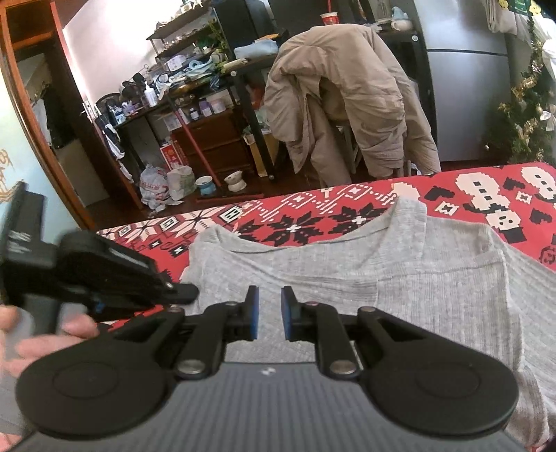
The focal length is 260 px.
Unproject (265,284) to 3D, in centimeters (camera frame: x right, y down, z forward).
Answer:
(-0.2, 5.2, 23.9)

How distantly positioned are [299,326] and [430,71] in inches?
50.75

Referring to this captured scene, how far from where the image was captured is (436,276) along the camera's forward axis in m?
0.182

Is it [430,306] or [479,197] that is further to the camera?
[479,197]

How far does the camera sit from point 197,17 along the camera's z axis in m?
1.321

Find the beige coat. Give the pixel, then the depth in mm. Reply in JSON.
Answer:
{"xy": [348, 104], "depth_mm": 686}

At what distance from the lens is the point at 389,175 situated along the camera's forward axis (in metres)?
0.848

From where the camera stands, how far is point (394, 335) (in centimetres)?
7.0

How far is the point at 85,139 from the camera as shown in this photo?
2.116 meters

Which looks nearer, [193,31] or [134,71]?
[193,31]

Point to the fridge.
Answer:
(466, 80)

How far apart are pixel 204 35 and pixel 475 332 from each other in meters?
1.946

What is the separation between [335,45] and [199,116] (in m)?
1.173

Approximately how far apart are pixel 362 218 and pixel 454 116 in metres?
1.153

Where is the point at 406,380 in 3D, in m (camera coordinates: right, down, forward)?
(0.032, 0.035, 0.045)

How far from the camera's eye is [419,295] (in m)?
0.176

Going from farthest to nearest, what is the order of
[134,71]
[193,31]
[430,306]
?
[134,71] > [193,31] > [430,306]

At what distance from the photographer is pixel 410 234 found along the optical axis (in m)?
0.226

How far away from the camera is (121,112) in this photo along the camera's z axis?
170.3cm
